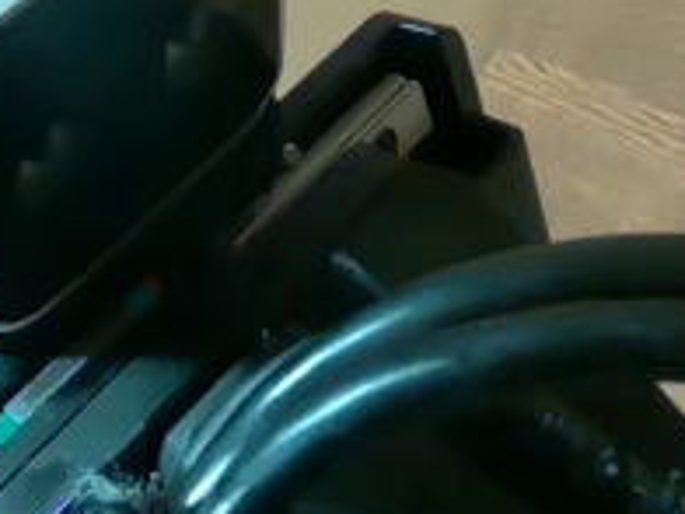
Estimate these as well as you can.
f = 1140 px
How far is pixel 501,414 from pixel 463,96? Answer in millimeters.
around 57mm
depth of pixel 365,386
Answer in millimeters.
around 83mm
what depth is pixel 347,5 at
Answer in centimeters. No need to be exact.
around 106cm
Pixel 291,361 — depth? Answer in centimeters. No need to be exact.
around 9cm
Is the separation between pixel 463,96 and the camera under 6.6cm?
no
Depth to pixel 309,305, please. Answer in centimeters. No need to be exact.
around 13cm
